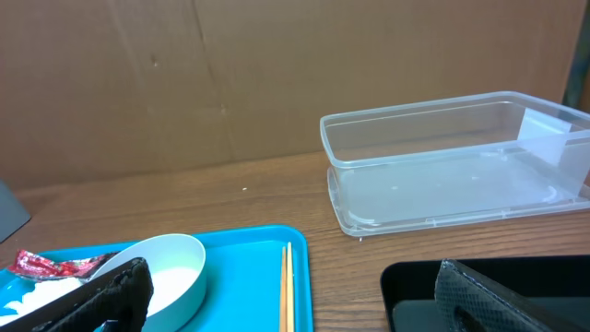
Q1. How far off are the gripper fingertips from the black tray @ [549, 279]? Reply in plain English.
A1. The gap from the gripper tips to the black tray is around 0.281 meters.

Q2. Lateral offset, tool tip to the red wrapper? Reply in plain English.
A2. I need to move sideways to line up with the red wrapper, and the move is 0.322 meters to the left.

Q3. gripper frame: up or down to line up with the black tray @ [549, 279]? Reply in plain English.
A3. For pointing at the black tray @ [549, 279], the required vertical shift in the gripper's own frame is down.

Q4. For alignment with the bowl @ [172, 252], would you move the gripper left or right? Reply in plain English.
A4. Relative to the end effector, the bowl falls on the left.

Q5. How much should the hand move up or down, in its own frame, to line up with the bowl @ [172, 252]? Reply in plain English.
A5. For the arm to point straight at the bowl @ [172, 252], its up/down shift in the end effector's frame is 0.172 meters down.

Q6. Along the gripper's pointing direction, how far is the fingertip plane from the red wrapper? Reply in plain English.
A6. In the pointing direction, the distance still to close between the jaws and the red wrapper is 0.207 meters.

